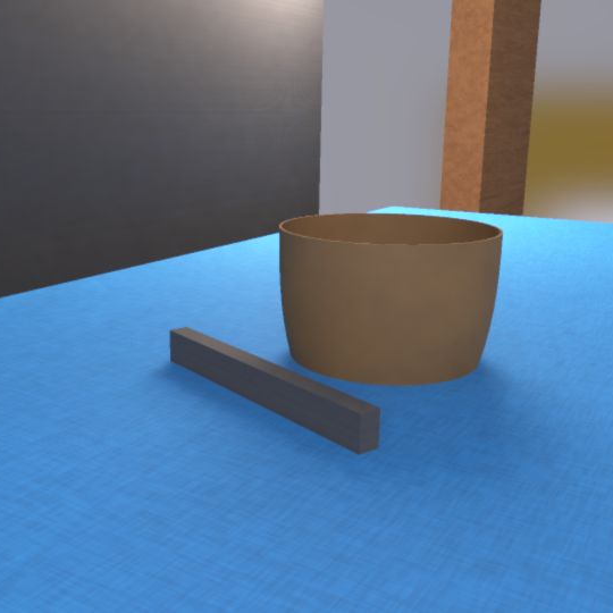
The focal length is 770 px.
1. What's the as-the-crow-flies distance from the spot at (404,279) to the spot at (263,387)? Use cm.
10.4
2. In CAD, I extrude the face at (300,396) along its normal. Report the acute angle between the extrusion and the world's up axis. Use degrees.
90
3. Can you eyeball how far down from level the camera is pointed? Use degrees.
14
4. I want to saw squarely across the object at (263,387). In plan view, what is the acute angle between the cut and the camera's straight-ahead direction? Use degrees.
50
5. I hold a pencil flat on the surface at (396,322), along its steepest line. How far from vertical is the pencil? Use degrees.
5
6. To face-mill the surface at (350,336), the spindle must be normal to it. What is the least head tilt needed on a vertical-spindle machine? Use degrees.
83
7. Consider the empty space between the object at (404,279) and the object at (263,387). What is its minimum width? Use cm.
4.4
